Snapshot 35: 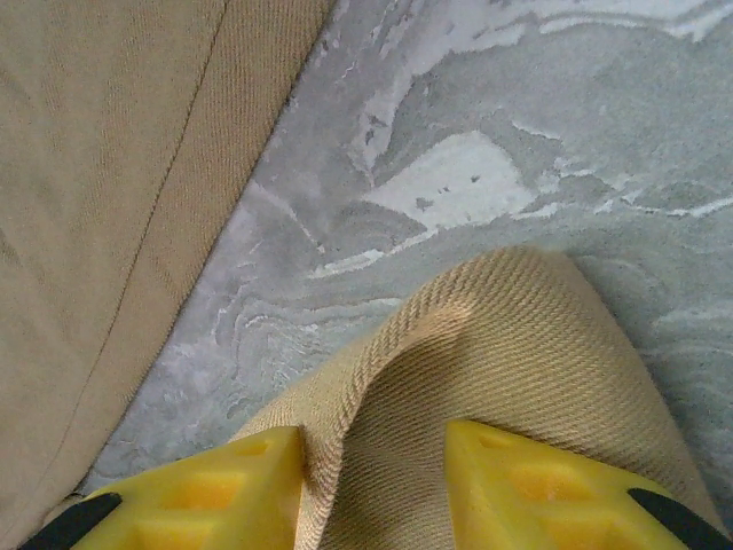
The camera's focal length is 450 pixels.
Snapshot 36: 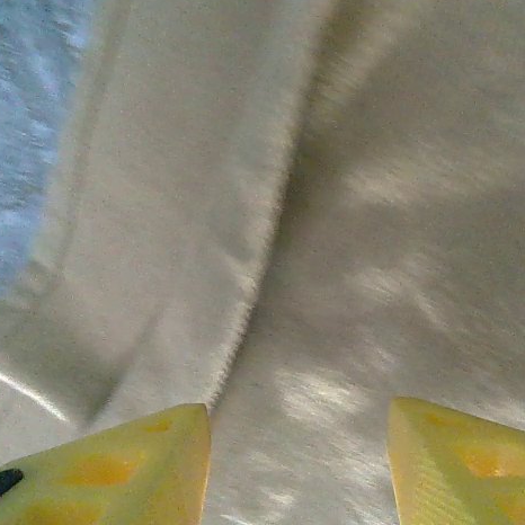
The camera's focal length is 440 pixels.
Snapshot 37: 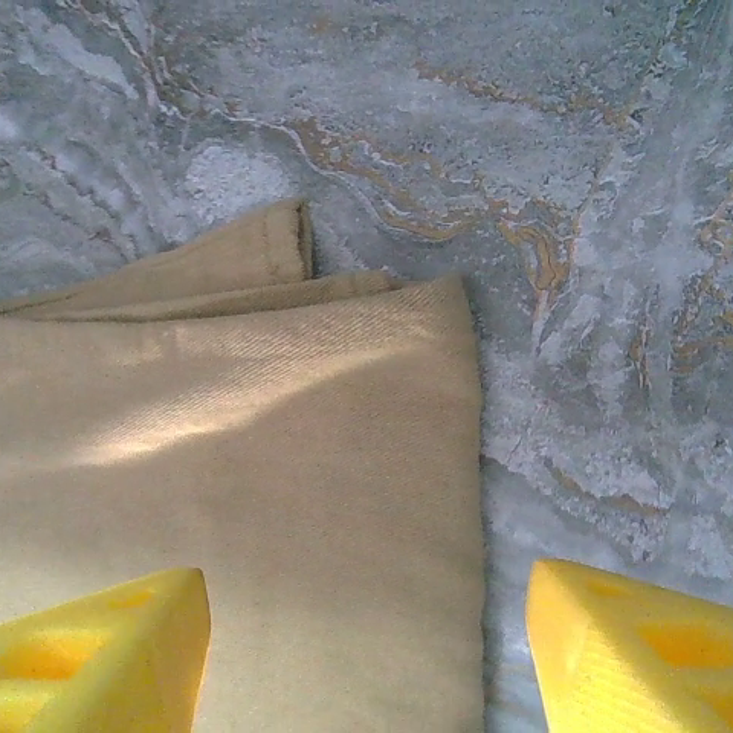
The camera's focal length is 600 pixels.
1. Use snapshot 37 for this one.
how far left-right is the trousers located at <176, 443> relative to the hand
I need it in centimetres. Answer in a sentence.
Compared with the fingertips, the trousers located at <176, 443> sit off to the side by 7.5 cm to the left.
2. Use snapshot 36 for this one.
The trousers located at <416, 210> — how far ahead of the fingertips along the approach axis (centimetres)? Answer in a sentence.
The forward distance from the fingertips along the tool axis to the trousers located at <416, 210> is 2.4 cm.
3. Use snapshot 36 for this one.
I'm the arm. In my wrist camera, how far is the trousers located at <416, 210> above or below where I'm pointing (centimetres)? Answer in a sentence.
On the wrist cam picture, the trousers located at <416, 210> are away from where the fingers aim, vertically, by 3.9 cm up.
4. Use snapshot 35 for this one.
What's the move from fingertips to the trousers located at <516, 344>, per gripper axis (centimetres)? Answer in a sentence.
The gripper-frame move from the fingertips to the trousers located at <516, 344> is 2.5 cm to the right, 2.7 cm up and 0.4 cm back.
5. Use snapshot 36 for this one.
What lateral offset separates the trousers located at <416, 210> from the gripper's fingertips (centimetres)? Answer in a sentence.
The left/right gap between the gripper fingers and the trousers located at <416, 210> measures 2.7 cm to the right.
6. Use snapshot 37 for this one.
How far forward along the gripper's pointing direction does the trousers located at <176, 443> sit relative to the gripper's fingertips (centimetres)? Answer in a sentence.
The forward distance from the fingertips along the tool axis to the trousers located at <176, 443> is 13.4 cm.
